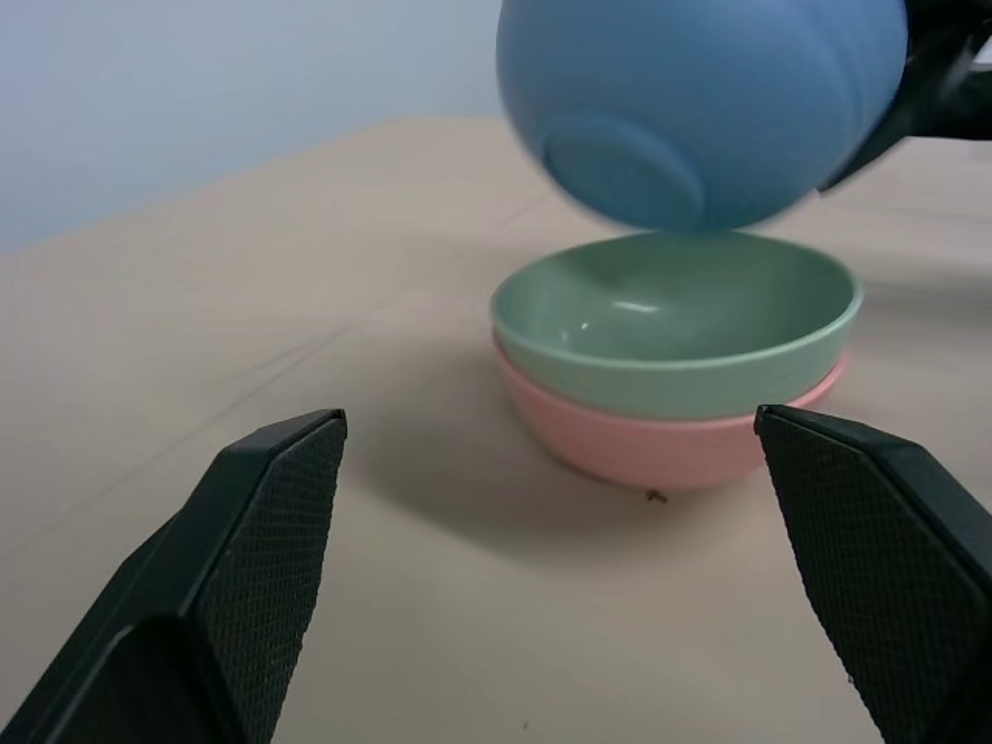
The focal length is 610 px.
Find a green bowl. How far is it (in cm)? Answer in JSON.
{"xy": [642, 326], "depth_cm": 28.9}
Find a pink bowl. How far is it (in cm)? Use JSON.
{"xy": [653, 456], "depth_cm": 21.1}
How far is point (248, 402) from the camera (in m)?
0.330
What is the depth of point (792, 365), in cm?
19.0
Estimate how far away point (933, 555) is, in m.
0.063
